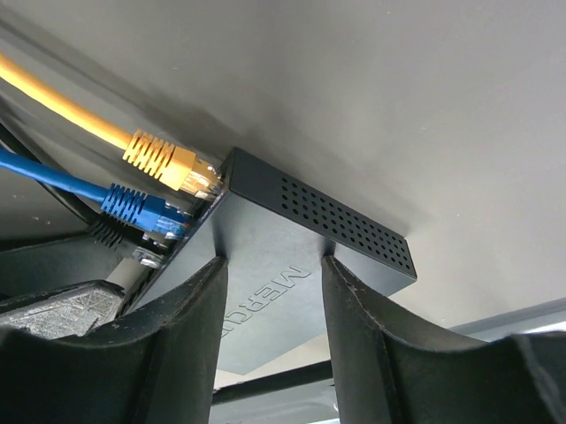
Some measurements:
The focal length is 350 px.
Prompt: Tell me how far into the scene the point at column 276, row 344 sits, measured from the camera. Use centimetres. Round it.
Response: 22 centimetres

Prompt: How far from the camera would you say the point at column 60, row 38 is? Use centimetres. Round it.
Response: 11 centimetres

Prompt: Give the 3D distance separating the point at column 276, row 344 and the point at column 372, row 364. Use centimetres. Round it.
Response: 16 centimetres

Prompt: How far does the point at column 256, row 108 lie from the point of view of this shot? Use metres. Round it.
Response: 0.12 metres

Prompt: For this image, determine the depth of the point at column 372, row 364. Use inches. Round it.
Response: 3 inches

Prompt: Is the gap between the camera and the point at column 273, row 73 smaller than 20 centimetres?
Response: yes

